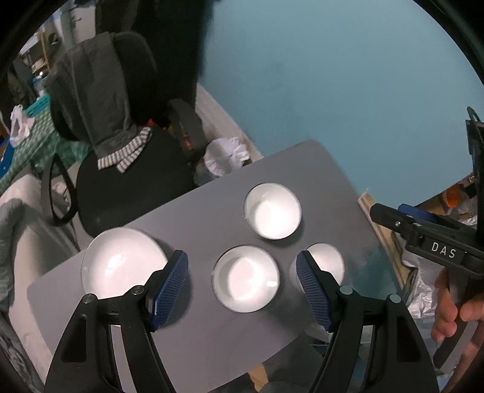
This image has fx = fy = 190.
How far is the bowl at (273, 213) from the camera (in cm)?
37.3
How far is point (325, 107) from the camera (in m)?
0.42
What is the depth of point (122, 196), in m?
0.54
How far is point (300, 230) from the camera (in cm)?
39.1
